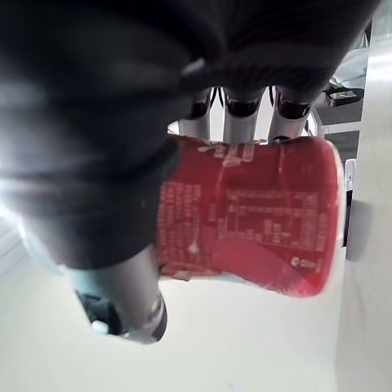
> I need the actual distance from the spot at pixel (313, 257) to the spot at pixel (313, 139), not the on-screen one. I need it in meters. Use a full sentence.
The estimated distance from the spot at pixel (313, 139) to the spot at pixel (313, 257) is 0.046 m.
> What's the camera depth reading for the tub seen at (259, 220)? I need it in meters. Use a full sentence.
From the look of it, the tub seen at (259, 220) is 0.091 m from the camera.
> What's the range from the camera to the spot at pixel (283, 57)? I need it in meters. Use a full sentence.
From the viewpoint of this photo, the spot at pixel (283, 57) is 0.069 m away.
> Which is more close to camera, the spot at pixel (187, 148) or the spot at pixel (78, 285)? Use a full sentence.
Between the spot at pixel (187, 148) and the spot at pixel (78, 285), the one that comes first in depth is the spot at pixel (78, 285).
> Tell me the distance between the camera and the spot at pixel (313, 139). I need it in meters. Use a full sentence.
Along the camera's viewing axis, the spot at pixel (313, 139) is 0.099 m out.
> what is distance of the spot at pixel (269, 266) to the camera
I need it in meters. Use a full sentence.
The range from the camera to the spot at pixel (269, 266) is 0.094 m.
